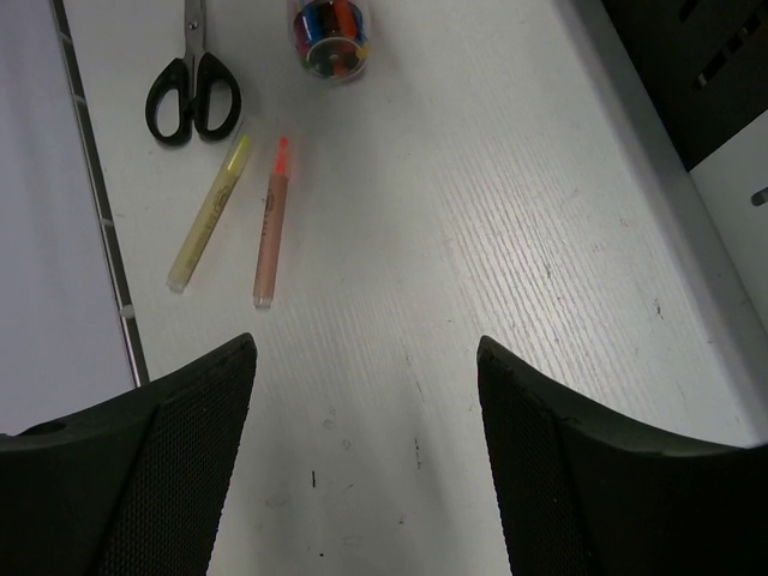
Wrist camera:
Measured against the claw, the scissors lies left.
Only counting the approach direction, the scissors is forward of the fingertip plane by 22.9 cm.
